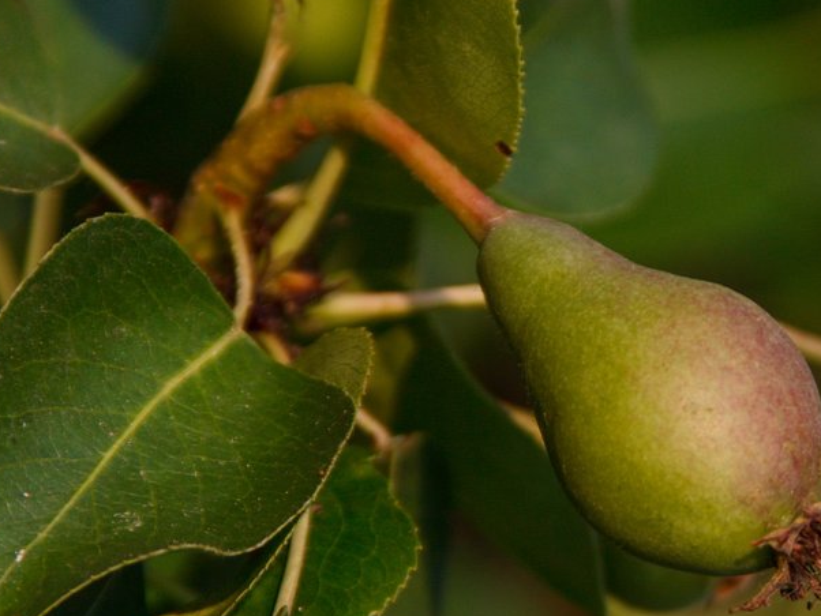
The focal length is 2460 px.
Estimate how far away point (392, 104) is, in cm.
26.2
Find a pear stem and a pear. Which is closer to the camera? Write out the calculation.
Pear stem: pixel (289, 138), depth ≈ 26.0 cm
Pear: pixel (667, 408), depth ≈ 22.2 cm
Comparison: 22.2 < 26.0
Closer to the camera: pear
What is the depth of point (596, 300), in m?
0.229
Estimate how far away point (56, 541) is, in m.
0.226
